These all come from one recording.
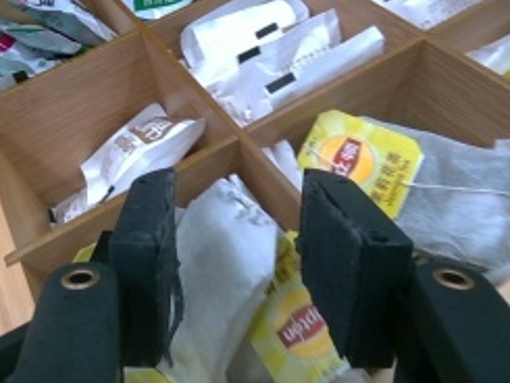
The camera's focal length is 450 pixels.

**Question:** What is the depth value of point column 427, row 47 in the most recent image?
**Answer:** It's roughly 14.8cm from the lens.

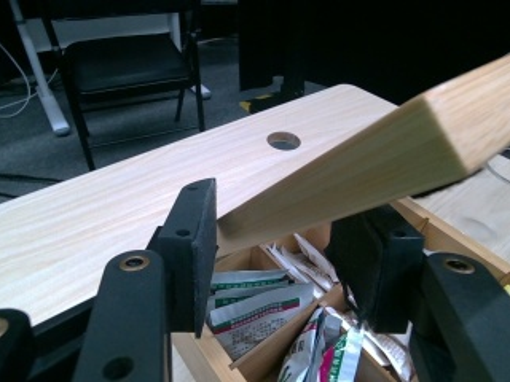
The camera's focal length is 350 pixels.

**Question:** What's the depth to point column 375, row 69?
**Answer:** Close to 130.5cm.

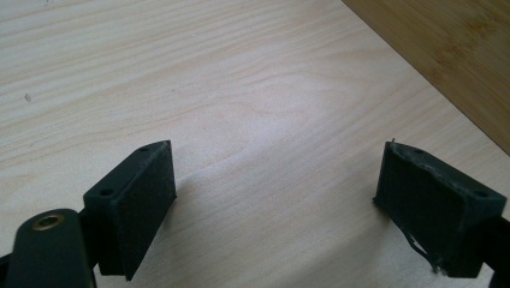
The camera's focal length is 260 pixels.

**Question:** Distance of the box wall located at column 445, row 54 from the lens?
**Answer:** I'd estimate 11.4cm.

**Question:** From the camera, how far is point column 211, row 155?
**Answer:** It's roughly 10.9cm from the lens.

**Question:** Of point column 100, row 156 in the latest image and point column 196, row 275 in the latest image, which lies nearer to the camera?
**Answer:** It looks like point column 196, row 275 in the latest image is nearer.

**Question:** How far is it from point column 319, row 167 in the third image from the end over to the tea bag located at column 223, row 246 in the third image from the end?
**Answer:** Around 4.4cm.

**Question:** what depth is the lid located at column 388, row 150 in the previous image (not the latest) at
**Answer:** The depth is 5.3cm.

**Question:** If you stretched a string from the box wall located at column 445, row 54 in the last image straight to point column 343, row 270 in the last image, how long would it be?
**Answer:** Just about 10.2cm.

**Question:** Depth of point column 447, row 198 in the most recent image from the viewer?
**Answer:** That's 6.4cm.

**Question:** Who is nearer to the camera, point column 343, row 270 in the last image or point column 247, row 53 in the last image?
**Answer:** Point column 343, row 270 in the last image is in front.

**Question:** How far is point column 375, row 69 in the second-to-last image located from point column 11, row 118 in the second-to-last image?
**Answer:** ~167.1cm

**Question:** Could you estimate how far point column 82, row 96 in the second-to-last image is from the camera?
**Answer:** It's 106.5cm away.

